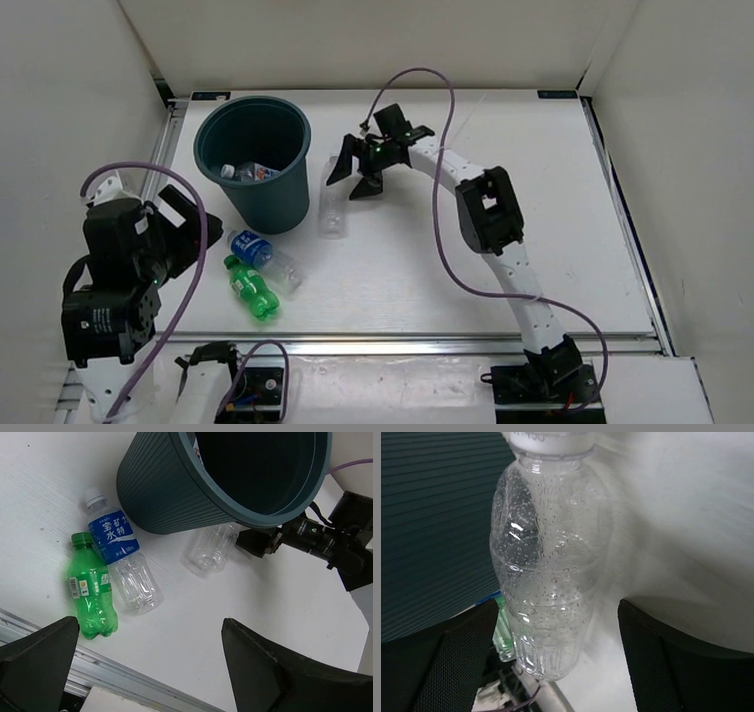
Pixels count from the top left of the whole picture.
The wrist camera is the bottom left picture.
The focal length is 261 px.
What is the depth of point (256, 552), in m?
0.543
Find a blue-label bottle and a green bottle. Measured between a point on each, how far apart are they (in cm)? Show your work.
Blue-label bottle: at (116, 548), depth: about 39.0 cm
Green bottle: at (90, 595), depth: about 37.7 cm
Gap across the image: about 7.8 cm
Depth gap = 39.0 - 37.7 = 1.3 cm
Distance = sqrt(gap across the image^2 + depth gap^2) = sqrt(7.8^2 + 1.3^2) = 7.9 cm
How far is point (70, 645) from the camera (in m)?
0.140
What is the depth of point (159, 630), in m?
0.491
